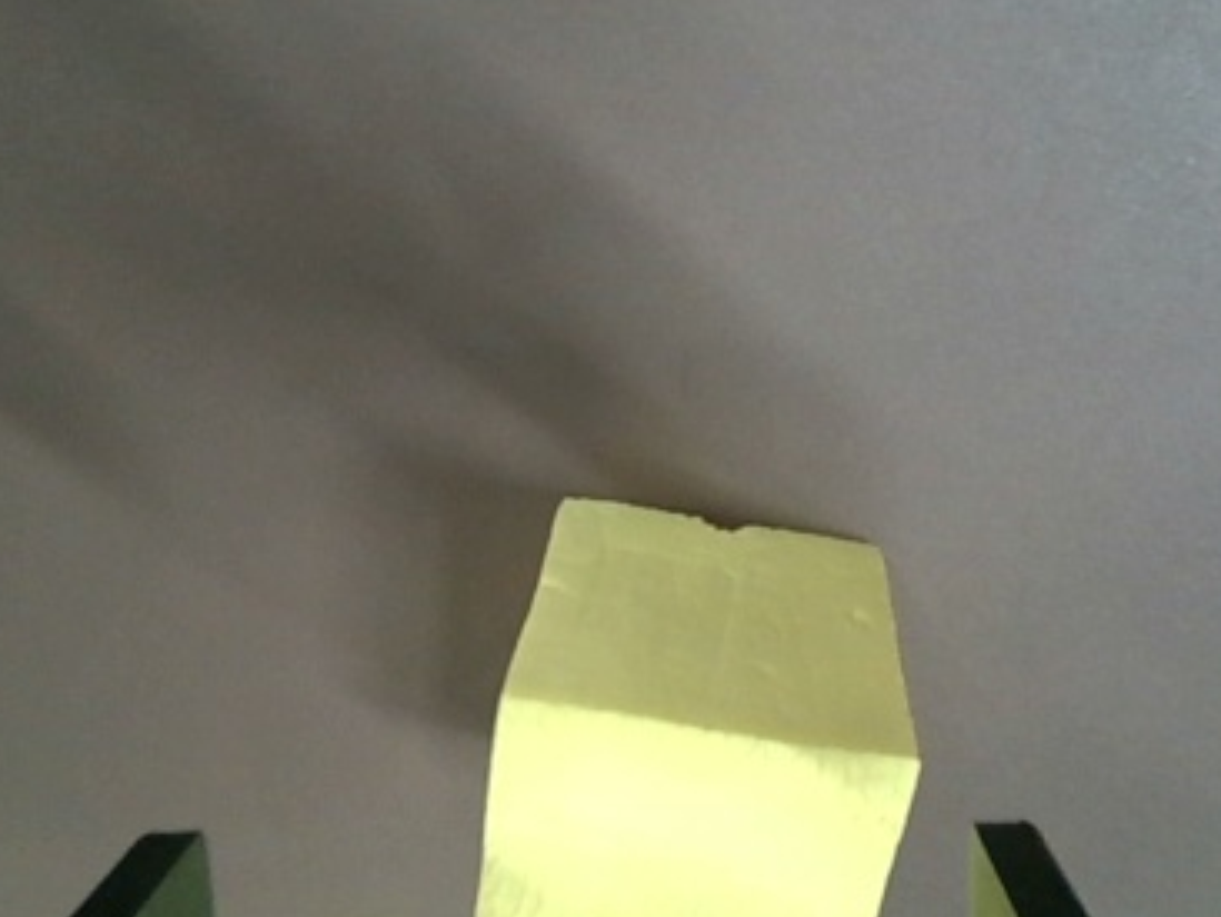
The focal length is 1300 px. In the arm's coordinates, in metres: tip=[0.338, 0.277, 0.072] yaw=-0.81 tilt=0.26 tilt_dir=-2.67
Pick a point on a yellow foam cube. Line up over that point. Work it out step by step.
Yellow foam cube: pixel (698, 775)
Where the gripper would land: (610, 745)
Error right in the image ≈ 0.012 m
Error up in the image ≈ -0.005 m
Image right, in the arm's axes = (cos(yaw), sin(yaw)) = (cos(-0.81), sin(-0.81)) = (0.689, -0.724)
Image up, in the arm's axes = (-sin(yaw), cos(yaw)) = (0.724, 0.689)
Move = error right * image right + error up * image up = 0.012 * (0.689, -0.724) + (-0.005) * (0.724, 0.689) = (0.005, -0.012) m
New position = tip + move = (0.338, 0.277) + (0.005, -0.012) = (0.343, 0.265) m
Length of the move = sqrt(0.005^2 + (-0.012)^2) = 0.013 m
Lined up to begin with (within 0.02 m)? 0.013 < 0.02, so yes
